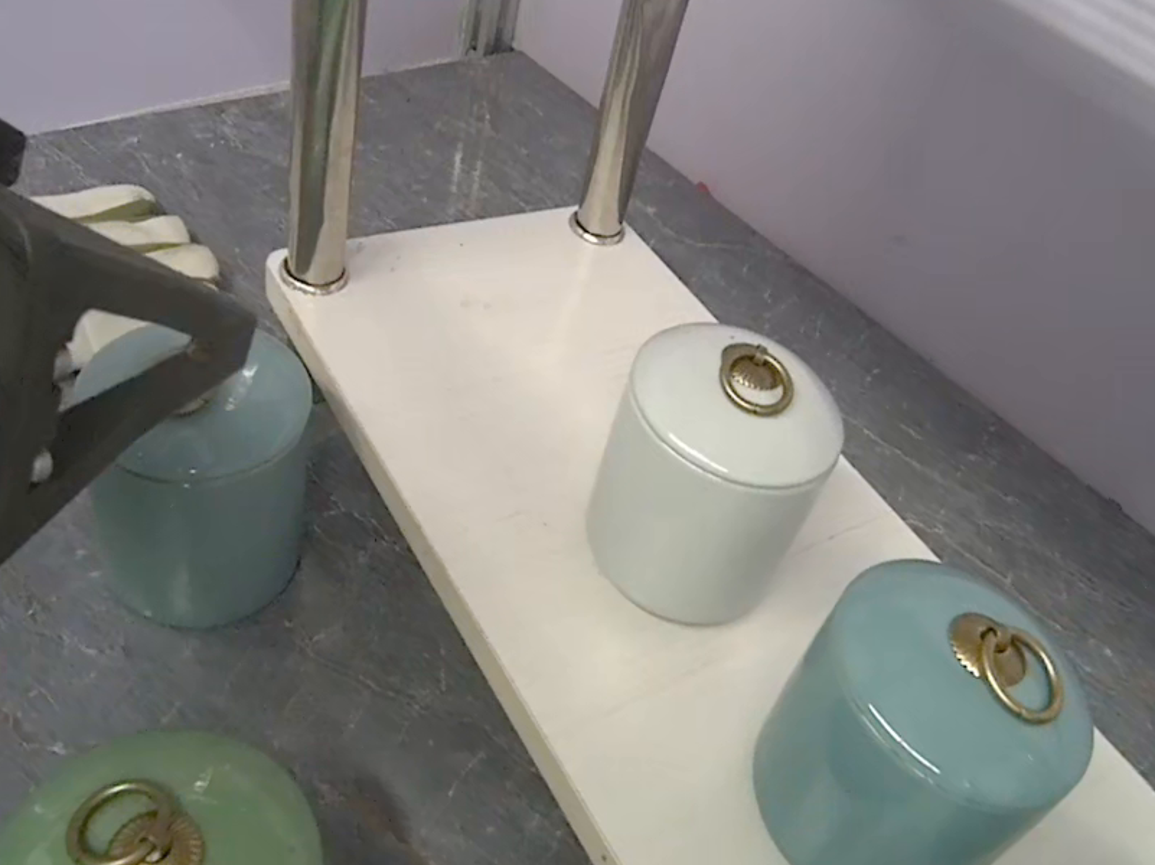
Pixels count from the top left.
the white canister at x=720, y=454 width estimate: 6.9 centimeters
